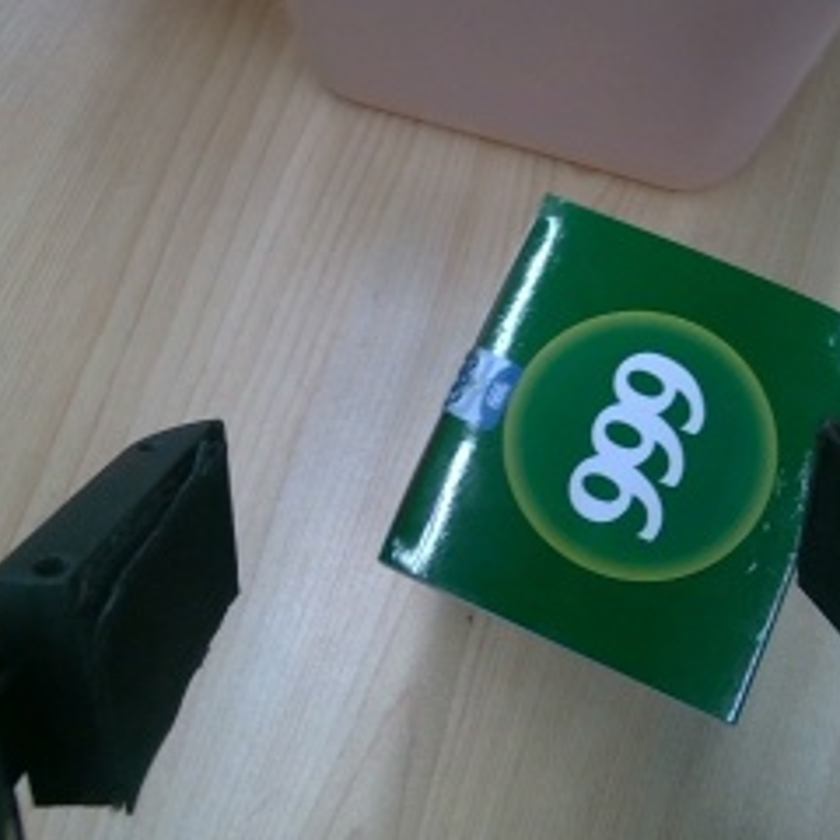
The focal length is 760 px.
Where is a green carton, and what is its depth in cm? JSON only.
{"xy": [600, 516], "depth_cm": 15.0}
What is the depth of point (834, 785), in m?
0.21
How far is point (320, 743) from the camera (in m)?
0.22
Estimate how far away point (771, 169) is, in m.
0.24
